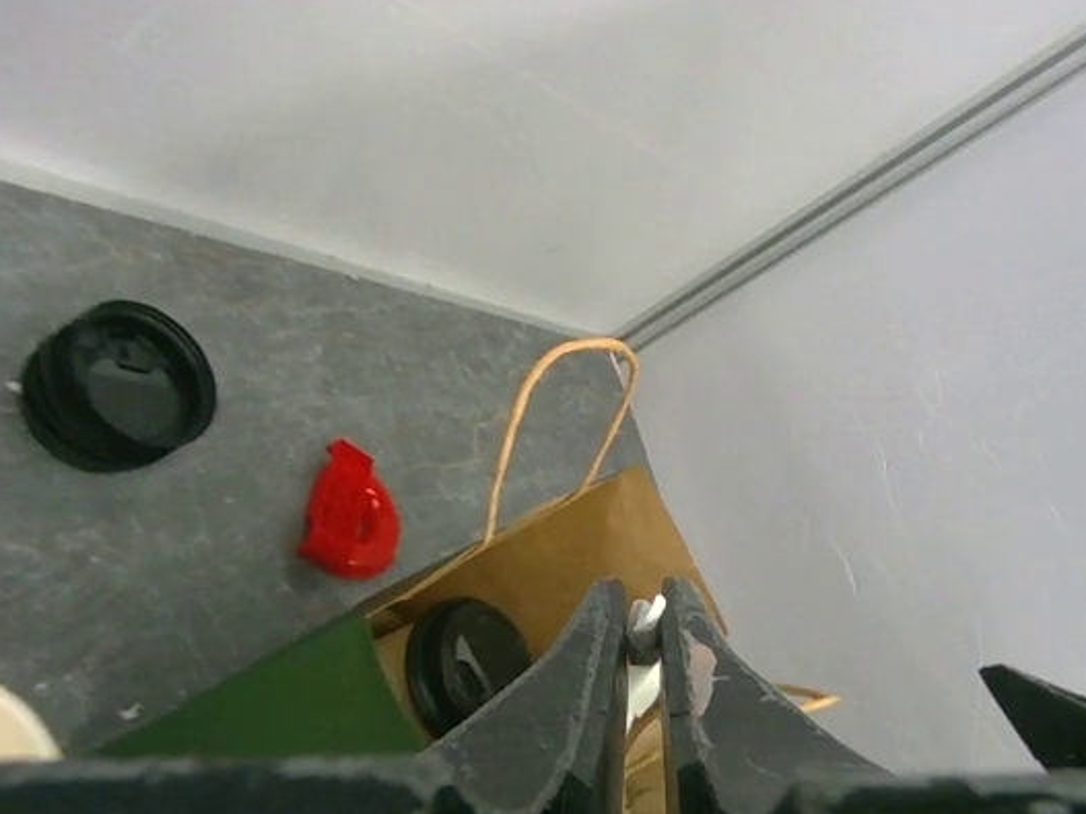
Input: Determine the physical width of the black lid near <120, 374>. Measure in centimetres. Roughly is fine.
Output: 11 centimetres
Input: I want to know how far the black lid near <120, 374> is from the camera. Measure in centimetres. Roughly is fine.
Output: 52 centimetres
